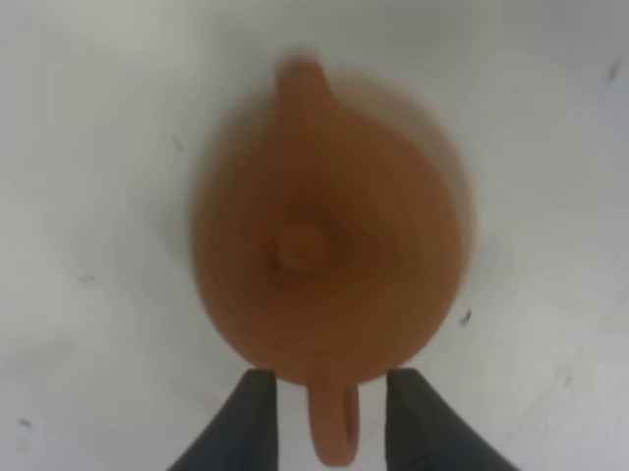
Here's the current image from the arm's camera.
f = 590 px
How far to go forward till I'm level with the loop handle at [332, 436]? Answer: 0.107 m
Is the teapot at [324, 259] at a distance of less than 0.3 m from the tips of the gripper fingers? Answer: Yes
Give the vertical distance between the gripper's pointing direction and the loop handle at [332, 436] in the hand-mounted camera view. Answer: 0.108 m down
